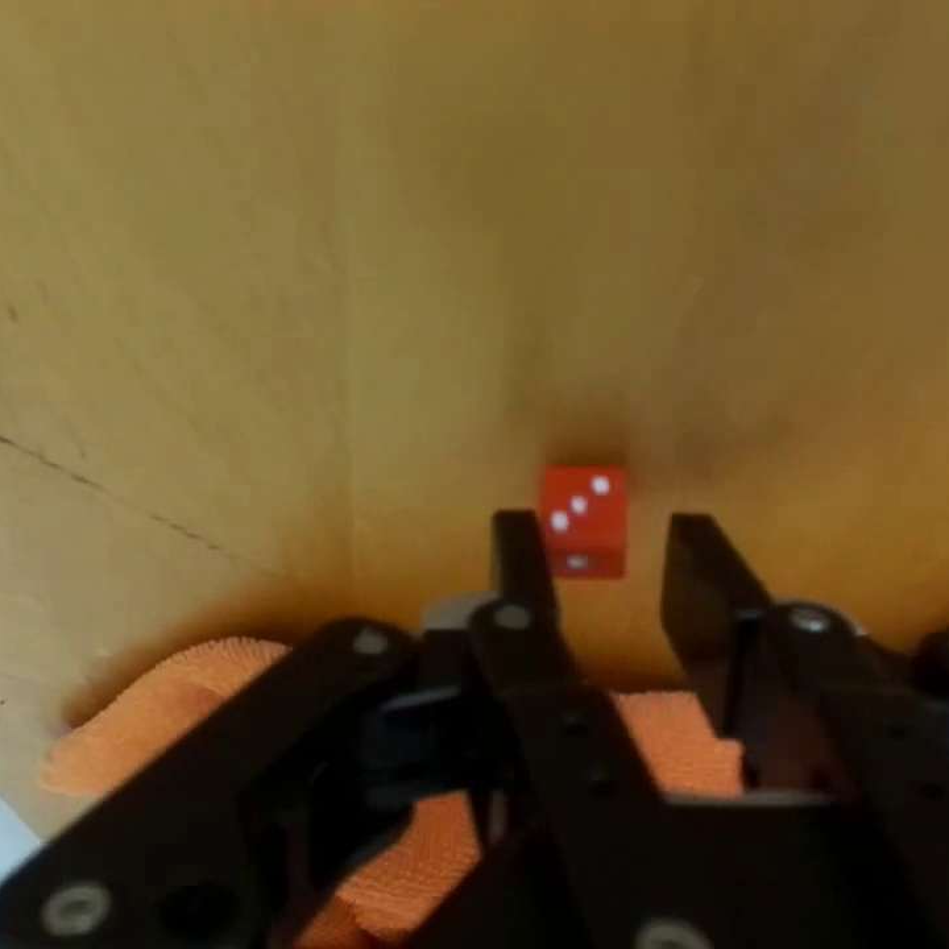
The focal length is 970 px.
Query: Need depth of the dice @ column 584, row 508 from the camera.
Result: 17 cm.
